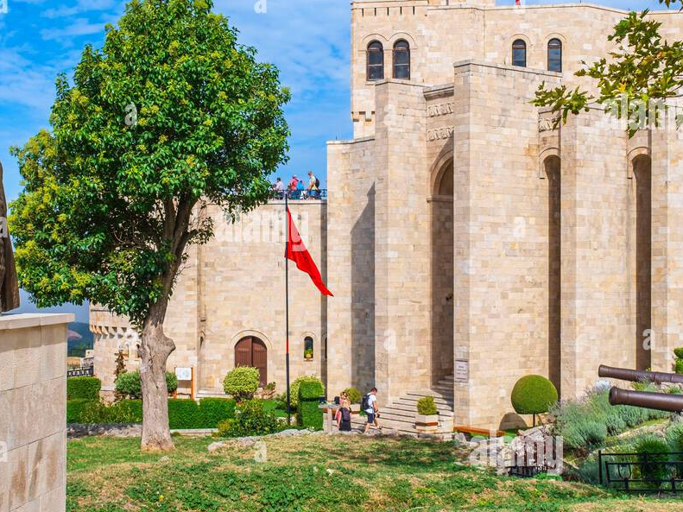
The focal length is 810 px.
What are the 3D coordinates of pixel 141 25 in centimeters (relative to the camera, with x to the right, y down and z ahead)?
(-414, -477, 1656)

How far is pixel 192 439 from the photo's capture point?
21959 millimetres

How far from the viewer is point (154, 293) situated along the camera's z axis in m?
17.5

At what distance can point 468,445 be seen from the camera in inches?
841

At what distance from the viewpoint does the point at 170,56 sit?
16.2 m

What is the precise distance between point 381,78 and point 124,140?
26404 millimetres

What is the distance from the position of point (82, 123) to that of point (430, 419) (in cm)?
1335

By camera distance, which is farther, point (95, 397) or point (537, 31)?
point (537, 31)

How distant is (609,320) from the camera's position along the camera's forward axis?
25.7 metres

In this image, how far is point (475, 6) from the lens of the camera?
4071cm

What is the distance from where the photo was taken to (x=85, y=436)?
2226 centimetres

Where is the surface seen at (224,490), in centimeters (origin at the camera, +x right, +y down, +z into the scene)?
(-164, 328, 1122)

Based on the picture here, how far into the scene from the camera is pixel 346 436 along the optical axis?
70.3 ft

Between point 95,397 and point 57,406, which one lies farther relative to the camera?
point 95,397

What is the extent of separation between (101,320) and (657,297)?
2047 centimetres

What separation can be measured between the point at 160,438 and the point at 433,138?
13.9 meters

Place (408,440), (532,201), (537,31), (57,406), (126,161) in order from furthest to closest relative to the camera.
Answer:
(537,31)
(532,201)
(408,440)
(126,161)
(57,406)

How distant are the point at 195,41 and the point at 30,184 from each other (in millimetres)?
6979

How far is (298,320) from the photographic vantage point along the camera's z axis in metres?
34.0

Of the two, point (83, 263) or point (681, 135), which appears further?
point (681, 135)

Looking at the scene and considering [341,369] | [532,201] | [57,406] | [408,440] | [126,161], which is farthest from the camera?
[341,369]

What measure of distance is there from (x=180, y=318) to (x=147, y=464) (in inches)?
774

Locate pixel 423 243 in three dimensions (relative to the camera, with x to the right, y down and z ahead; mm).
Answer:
(2683, -425, 27360)
